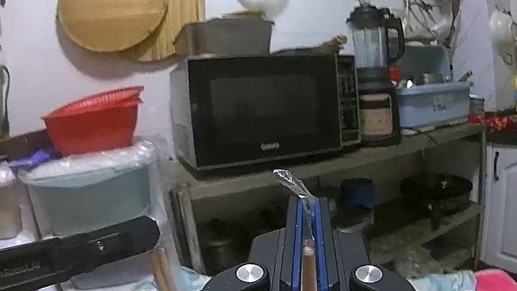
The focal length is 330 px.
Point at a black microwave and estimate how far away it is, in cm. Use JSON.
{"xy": [239, 110], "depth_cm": 76.9}
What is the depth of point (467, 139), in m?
1.33
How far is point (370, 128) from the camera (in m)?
0.99
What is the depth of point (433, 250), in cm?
126.8
